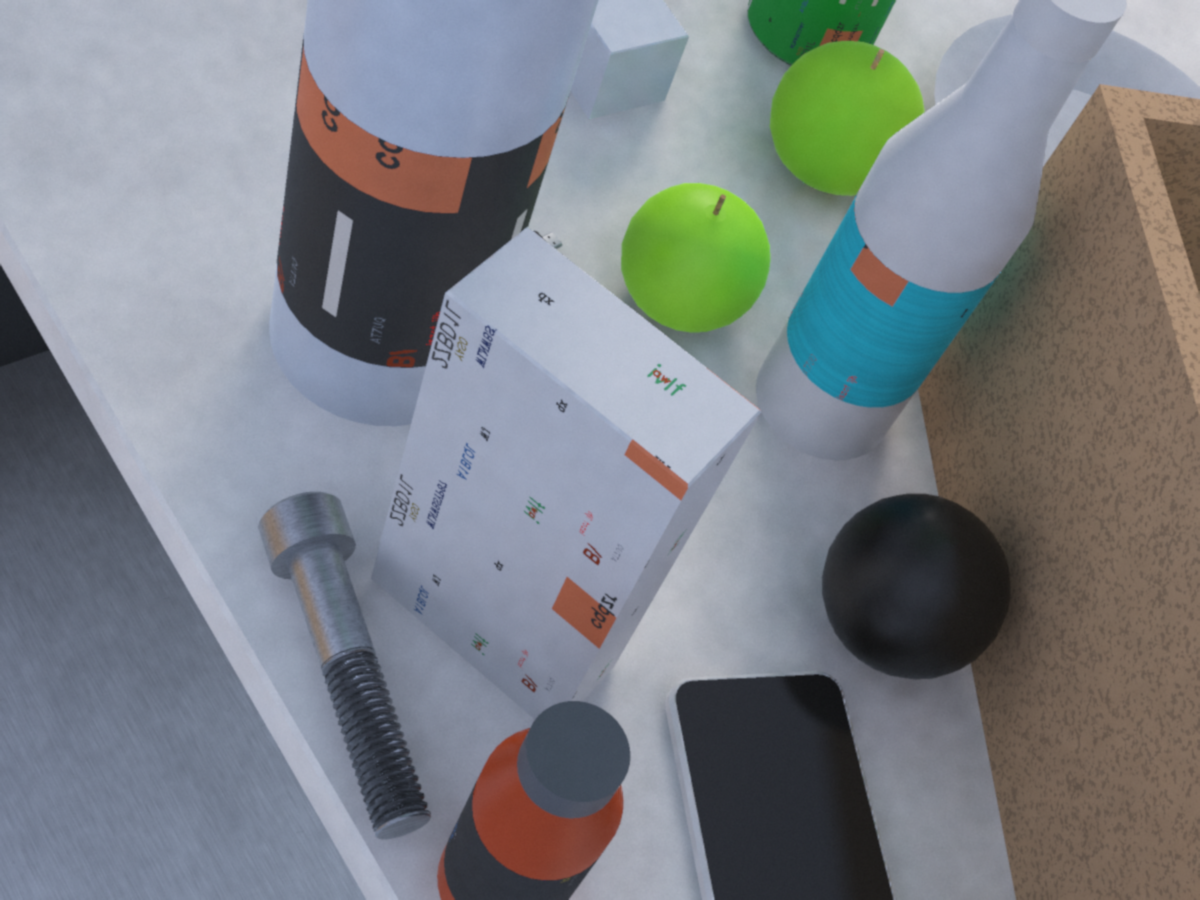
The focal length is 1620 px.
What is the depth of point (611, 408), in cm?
44.4
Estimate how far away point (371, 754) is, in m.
0.53
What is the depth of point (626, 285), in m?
0.68
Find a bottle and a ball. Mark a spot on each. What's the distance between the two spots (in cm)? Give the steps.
Bottle: pixel (926, 236), depth ≈ 56.1 cm
Ball: pixel (916, 586), depth ≈ 57.3 cm
Offset across the image ≈ 12.3 cm
Depth offset = 57.3 - 56.1 = 1.2 cm
Distance = √(offset across the image² + depth offset²) = √(12.3² + 1.2²) = 12.4 cm
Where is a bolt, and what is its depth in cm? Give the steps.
Pixel: (345, 654)
Opposite edges: (293, 495), (405, 834)
Size in the image = √((405 - 293)² + (834 - 495)²) = 357 px
Physical size ≈ 12.5 cm
Distance = focal length · physical size / size in the image = 1620 · 12.5 / 357 = 56.7 cm
